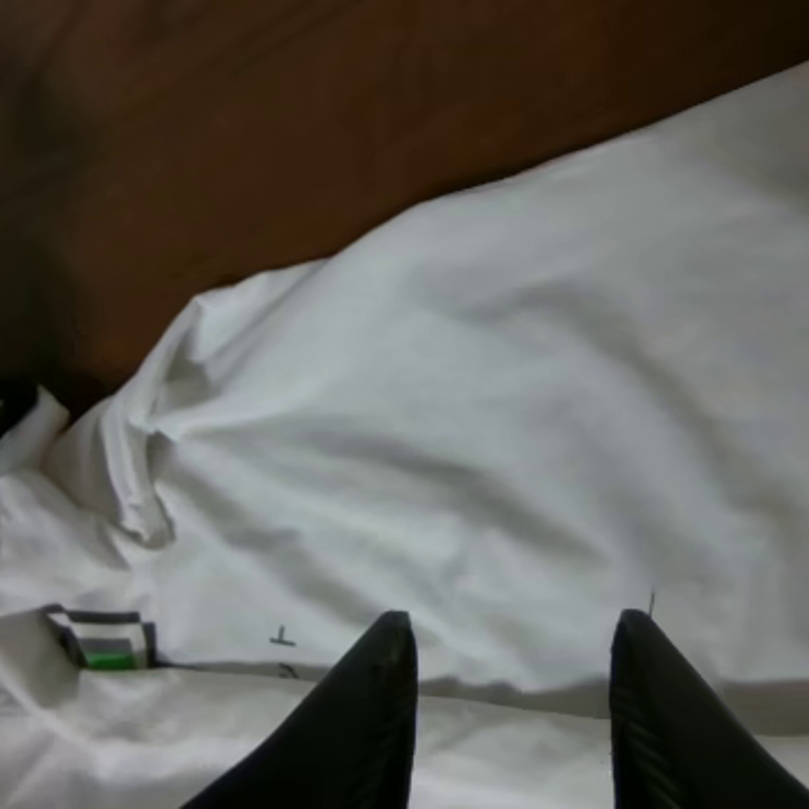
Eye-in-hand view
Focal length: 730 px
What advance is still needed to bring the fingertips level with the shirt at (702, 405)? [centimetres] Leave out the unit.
12.8
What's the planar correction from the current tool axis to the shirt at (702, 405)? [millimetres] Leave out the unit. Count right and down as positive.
(56, 21)
